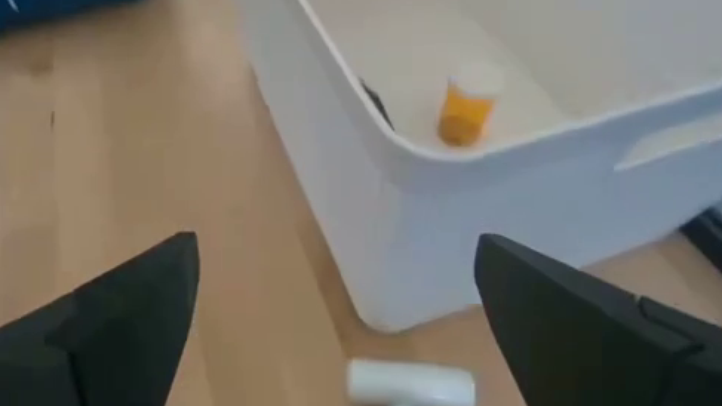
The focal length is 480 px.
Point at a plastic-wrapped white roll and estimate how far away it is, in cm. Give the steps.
Position in the image: (430, 387)
Edges: (347, 378), (475, 392)
Apparent size = sqrt((475 - 347)**2 + (392 - 378)**2) = 129 px
Actual size ~ 7.7 cm
Depth = focal length * actual size / apparent size = 480 * 7.7 / 129 = 28.7 cm
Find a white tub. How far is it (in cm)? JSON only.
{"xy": [608, 5], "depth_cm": 37.4}
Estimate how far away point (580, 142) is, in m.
0.171
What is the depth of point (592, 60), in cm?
39.6
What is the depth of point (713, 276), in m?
0.359
